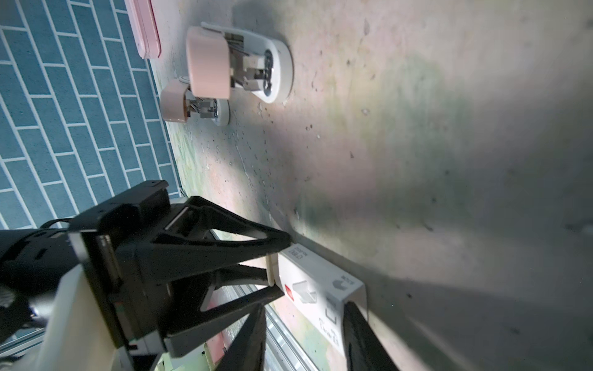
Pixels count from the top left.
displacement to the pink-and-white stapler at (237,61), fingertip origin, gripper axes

Estimate: 2.8 centimetres left, 9.5 centimetres up and 4.9 centimetres forward.

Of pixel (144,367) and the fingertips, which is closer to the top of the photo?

The fingertips are closer to the top edge than pixel (144,367).

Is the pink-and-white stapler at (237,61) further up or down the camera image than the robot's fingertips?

The pink-and-white stapler at (237,61) is further up in the camera image.

